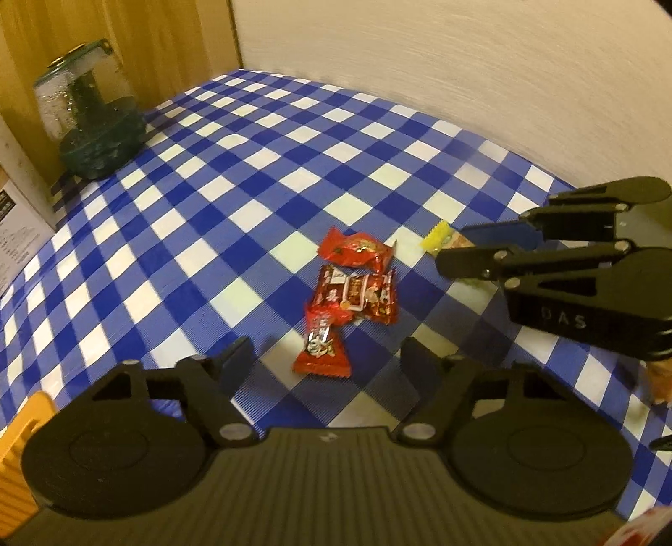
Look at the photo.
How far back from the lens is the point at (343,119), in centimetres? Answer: The depth is 32.3 cm.
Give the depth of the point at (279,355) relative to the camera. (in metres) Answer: Looks like 0.175 m.
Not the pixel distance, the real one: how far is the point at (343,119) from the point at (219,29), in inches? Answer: 12.4 in or so.
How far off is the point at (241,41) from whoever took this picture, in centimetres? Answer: It's 43.5 cm away.
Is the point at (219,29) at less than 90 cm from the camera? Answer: yes
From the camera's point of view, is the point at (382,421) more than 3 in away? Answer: yes
